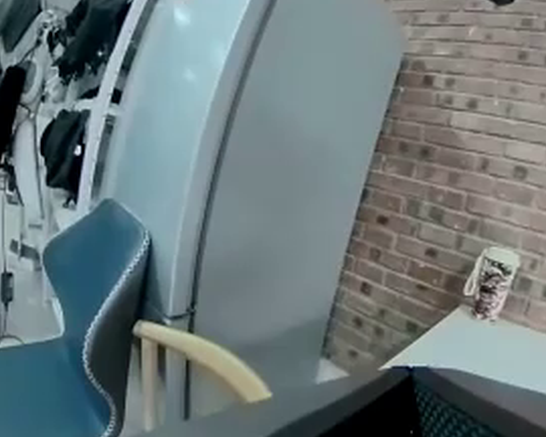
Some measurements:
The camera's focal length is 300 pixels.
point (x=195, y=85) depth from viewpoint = 527 mm
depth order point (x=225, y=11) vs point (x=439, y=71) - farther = point (x=439, y=71)
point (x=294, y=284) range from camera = 764 mm
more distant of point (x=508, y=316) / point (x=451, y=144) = point (x=451, y=144)
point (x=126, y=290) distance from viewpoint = 512 mm
